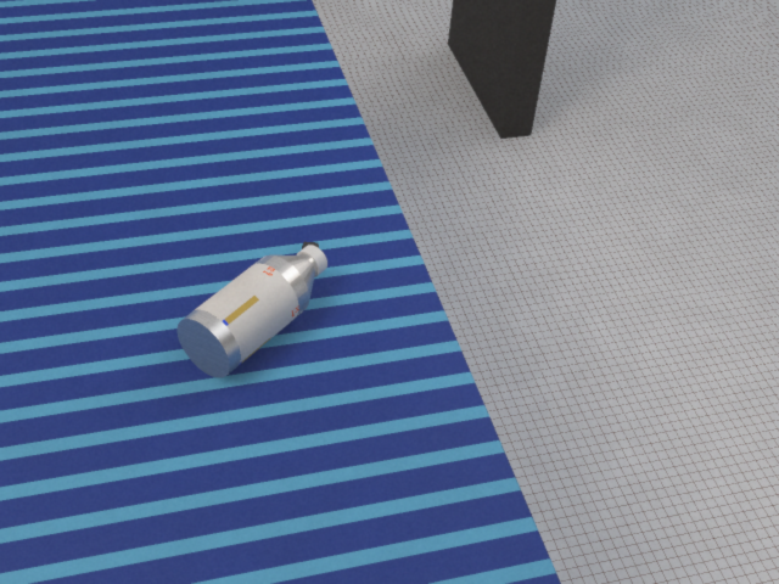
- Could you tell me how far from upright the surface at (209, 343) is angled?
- 0 degrees.
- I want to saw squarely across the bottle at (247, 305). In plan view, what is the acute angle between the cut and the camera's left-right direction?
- 33 degrees.
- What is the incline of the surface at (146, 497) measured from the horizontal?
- 0 degrees.
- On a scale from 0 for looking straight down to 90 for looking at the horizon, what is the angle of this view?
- 46 degrees.
